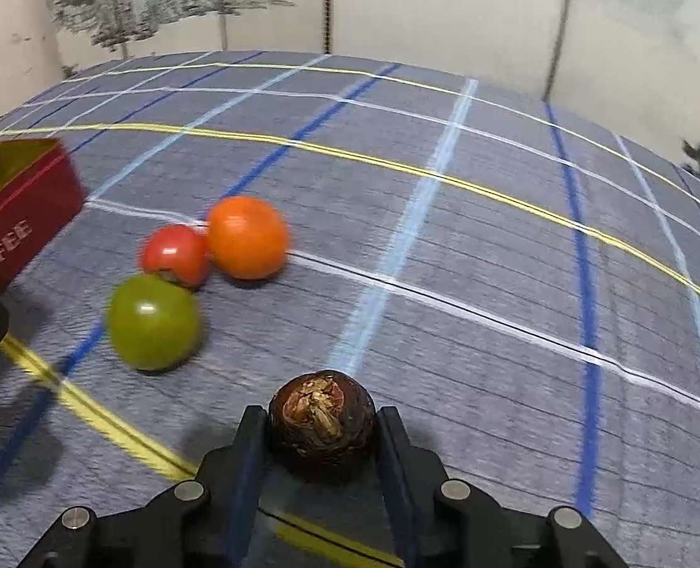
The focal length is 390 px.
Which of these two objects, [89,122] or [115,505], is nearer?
[115,505]

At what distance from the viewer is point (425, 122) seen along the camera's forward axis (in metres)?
0.313

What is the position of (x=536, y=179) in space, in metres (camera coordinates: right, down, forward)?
(0.142, -0.082, 0.261)

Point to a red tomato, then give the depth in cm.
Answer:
(176, 255), 14.4 cm

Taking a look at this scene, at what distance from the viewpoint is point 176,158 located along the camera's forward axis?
0.252 meters

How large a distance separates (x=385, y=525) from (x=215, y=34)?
4.423 ft

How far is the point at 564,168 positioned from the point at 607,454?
249 millimetres

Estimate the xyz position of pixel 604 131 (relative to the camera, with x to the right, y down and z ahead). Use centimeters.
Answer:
(34.0, -21.0, 40.1)

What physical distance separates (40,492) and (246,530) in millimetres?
94

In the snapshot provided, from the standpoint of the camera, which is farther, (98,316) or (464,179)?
(464,179)

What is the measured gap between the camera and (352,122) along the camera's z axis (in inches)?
11.80

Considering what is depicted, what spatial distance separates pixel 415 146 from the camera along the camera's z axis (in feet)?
0.903

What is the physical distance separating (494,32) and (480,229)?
2.246ft

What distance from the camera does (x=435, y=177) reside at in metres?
0.243

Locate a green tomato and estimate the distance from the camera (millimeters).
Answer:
(154,322), 116 millimeters

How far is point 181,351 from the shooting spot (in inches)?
4.86

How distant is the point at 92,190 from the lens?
22.6 cm

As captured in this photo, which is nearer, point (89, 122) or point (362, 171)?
point (362, 171)

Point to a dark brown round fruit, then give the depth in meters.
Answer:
[323,427], 0.099 meters

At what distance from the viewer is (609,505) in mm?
103
